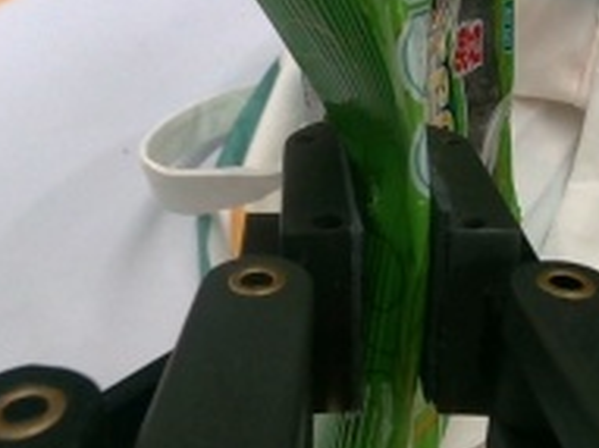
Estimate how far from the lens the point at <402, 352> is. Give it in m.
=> About 0.095 meters.
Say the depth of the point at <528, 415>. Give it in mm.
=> It's roughly 77 millimeters from the lens.
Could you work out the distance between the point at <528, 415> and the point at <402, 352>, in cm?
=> 2.1 centimeters
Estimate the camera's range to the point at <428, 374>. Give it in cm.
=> Somewhere near 9.1 centimeters.
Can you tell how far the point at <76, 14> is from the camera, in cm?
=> Roughly 42.4 centimeters.
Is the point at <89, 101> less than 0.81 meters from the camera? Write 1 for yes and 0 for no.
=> 1
